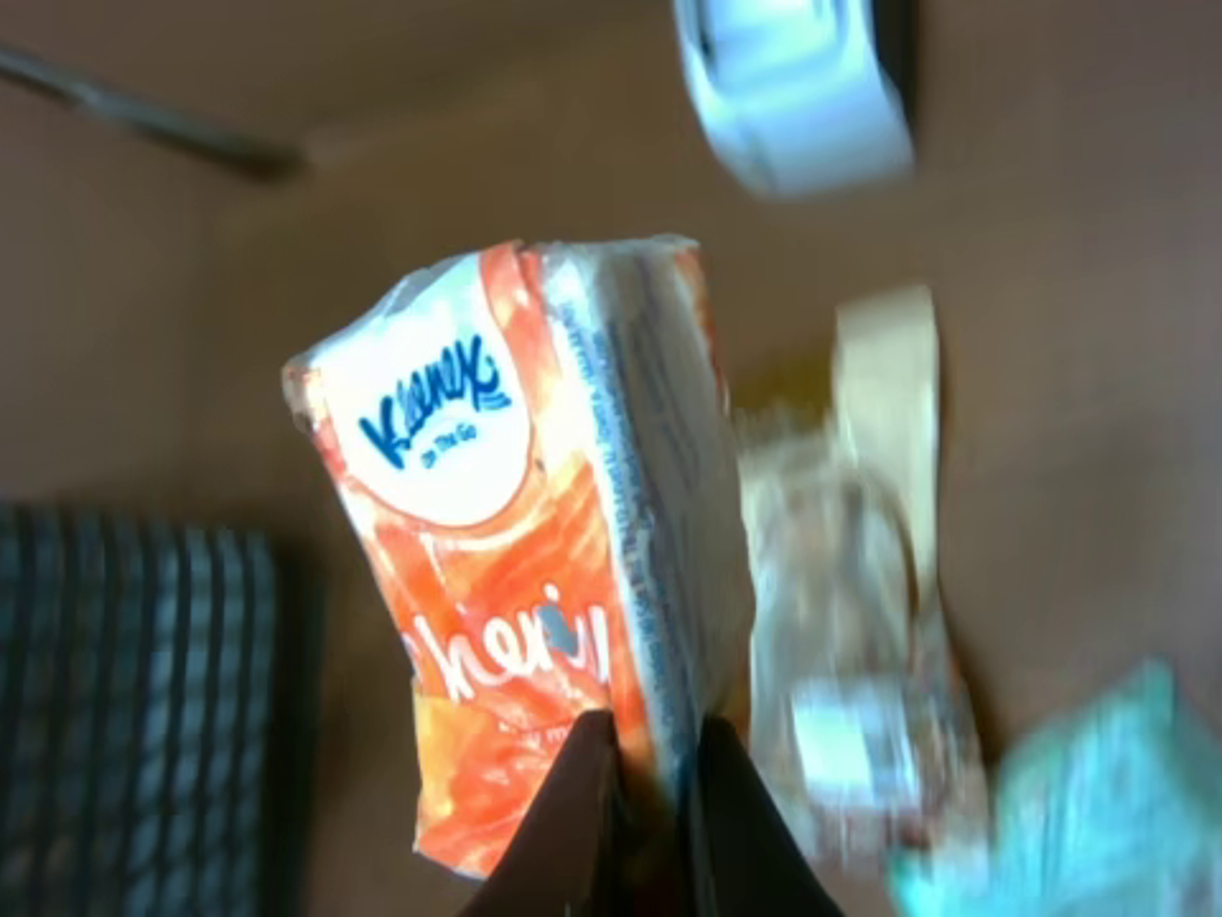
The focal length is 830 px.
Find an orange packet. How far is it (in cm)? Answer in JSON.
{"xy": [507, 406], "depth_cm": 8.5}
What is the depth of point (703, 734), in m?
0.084
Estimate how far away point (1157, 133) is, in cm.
33.0
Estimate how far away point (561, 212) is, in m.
0.543
